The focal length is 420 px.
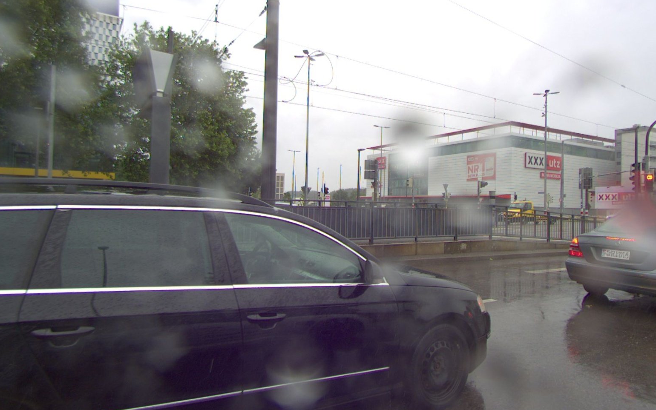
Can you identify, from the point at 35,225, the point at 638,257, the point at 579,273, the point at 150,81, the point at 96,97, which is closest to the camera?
the point at 35,225

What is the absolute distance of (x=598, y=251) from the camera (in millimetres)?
6377

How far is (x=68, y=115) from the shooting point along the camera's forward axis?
1158 inches

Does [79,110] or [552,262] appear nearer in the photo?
[552,262]

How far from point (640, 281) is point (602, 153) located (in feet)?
5.90

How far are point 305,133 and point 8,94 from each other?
21.3 metres

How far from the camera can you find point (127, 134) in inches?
1312

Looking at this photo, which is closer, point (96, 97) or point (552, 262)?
point (552, 262)

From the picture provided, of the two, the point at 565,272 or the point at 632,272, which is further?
the point at 565,272

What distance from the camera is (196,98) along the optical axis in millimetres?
36425

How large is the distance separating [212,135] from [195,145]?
1.75 meters

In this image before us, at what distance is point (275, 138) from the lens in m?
8.81

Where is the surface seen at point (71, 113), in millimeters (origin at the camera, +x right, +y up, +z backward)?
(-18828, 6423, -30156)

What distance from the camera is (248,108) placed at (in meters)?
39.4

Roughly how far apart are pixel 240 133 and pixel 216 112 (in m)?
2.91

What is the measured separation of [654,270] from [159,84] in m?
8.23

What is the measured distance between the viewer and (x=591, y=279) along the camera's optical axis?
6218 millimetres

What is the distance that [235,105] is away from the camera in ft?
123

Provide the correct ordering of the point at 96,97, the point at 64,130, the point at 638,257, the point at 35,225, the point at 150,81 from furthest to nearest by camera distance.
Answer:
the point at 96,97, the point at 64,130, the point at 150,81, the point at 638,257, the point at 35,225

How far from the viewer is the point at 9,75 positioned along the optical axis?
27.3m

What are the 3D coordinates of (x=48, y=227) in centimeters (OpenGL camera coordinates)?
(-126, -10, -186)

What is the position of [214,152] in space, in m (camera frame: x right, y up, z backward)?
(-9.58, 4.31, -35.04)

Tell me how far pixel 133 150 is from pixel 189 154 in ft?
14.8
